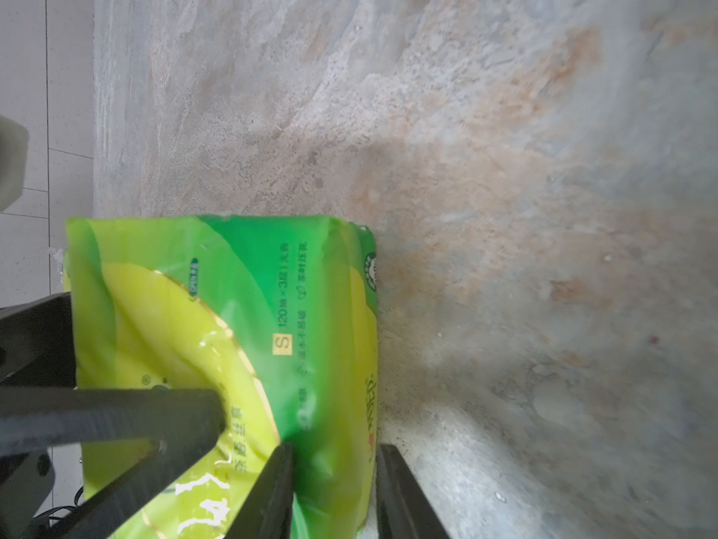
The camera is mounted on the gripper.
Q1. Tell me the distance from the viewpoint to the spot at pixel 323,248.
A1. 3.8 inches

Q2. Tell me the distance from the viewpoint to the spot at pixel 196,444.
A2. 4.1 inches

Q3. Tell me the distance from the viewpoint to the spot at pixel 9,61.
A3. 16.3 inches

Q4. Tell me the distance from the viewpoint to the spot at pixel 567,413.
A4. 3.7 inches

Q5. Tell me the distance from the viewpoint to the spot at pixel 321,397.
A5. 3.8 inches

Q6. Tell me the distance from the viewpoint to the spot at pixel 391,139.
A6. 5.2 inches

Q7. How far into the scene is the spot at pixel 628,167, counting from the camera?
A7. 3.5 inches

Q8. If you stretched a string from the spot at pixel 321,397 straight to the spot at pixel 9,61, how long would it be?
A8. 26.5 inches

